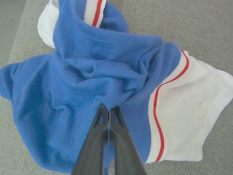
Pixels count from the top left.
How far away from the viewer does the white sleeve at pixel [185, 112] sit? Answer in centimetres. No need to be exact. The white sleeve at pixel [185, 112] sits about 18 centimetres away.
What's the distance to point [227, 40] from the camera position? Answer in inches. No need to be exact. Point [227, 40] sits about 8 inches away.
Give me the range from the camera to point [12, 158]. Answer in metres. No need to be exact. It's about 0.19 metres away.
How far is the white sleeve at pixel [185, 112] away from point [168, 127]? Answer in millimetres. 33 millimetres or so.
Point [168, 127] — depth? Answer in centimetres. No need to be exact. Maybe 17 centimetres.
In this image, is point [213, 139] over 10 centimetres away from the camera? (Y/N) Y
